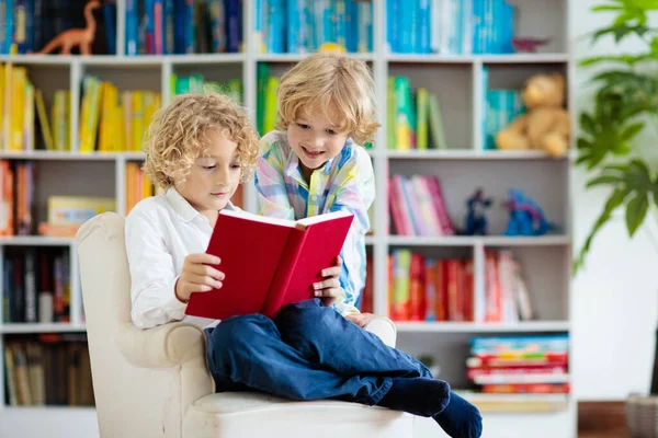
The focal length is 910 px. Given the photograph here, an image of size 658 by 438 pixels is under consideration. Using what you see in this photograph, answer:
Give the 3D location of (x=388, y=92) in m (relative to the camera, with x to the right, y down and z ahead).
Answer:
(0.23, -0.48, 3.46)

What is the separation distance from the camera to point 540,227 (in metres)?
3.50

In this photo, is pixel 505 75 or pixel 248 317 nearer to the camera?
pixel 248 317

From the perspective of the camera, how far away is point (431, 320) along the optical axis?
346cm

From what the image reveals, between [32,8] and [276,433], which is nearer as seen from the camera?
[276,433]

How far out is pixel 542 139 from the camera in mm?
3402

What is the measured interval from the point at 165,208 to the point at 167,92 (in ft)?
5.32

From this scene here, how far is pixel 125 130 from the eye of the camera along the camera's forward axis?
3.49m

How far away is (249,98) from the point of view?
11.2 feet

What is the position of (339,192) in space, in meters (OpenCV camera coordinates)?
(0.02, -0.06, 2.19)

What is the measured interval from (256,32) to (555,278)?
1.51 m

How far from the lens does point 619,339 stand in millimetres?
3643

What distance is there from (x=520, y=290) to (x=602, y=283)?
38cm

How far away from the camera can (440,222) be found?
11.5ft

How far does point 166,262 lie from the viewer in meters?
1.83

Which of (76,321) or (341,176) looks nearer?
(341,176)

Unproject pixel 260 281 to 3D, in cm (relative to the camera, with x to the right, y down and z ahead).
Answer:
(-13, 12, 168)

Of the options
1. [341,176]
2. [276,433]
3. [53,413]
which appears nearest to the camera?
[276,433]

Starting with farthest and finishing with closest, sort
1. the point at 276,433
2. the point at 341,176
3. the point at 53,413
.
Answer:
the point at 53,413 > the point at 341,176 > the point at 276,433

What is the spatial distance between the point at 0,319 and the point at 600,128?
7.88ft

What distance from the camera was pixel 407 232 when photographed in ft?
11.4

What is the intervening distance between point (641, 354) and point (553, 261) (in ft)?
1.69

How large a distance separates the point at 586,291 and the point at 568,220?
0.37 meters
